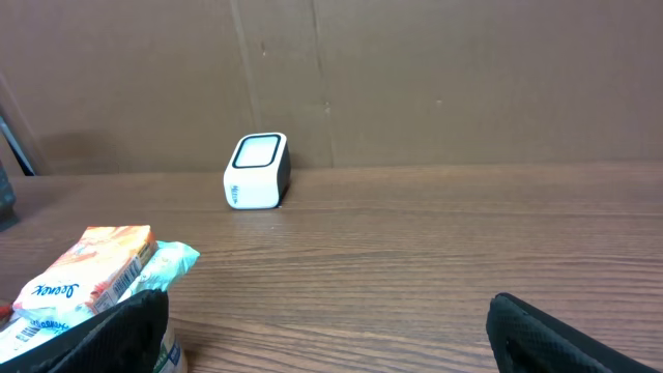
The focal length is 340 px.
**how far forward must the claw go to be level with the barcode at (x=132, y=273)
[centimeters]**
Roughly 11.5 centimeters ahead of the tips.

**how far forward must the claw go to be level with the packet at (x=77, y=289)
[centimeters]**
Roughly 8.8 centimeters ahead of the tips.

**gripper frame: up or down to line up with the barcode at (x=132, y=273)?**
You'd move down.

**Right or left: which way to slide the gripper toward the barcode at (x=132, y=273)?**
I'm going with left.

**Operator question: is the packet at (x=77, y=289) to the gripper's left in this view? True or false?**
True.

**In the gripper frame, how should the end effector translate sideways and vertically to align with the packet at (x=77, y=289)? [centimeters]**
It's 15.6 centimeters left and 7.3 centimeters down in the gripper's frame.

